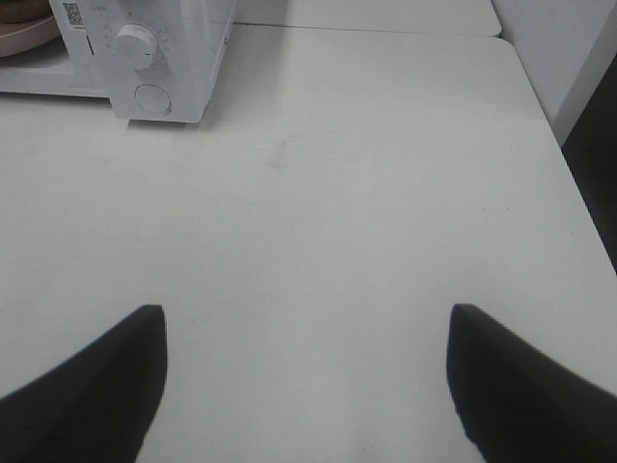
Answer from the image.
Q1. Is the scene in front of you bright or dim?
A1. The scene is brightly and fairly evenly lit.

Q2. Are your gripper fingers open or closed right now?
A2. My gripper fingers are open, with a wide gap between them.

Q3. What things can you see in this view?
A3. I can see a pale, mostly bare surface, a grey device with a round knob, part of a brownish round object, and two dark gripper fingers.

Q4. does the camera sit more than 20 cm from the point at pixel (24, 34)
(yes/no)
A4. Yes.

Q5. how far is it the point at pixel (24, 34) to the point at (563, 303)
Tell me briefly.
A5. Just about 58.6 cm.

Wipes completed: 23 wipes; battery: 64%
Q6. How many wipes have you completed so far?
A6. I have completed 23 wipes so far.

